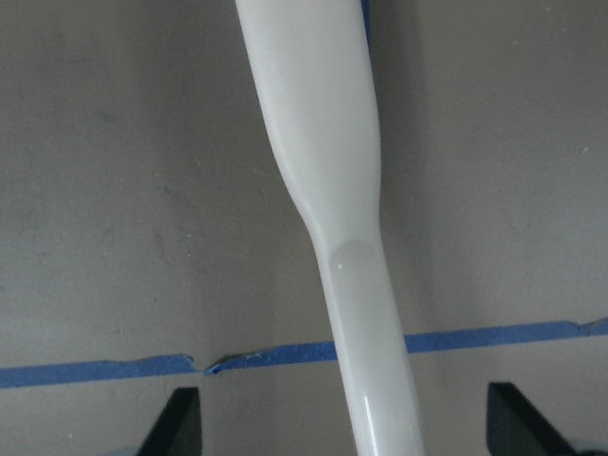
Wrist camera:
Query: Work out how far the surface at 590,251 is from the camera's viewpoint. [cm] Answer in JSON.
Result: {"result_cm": 22.5}
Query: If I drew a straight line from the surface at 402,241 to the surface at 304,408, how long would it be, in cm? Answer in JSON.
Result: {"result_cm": 9.5}
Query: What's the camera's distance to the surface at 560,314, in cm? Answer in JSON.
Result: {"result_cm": 23.1}
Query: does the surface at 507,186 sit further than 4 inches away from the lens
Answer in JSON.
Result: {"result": true}
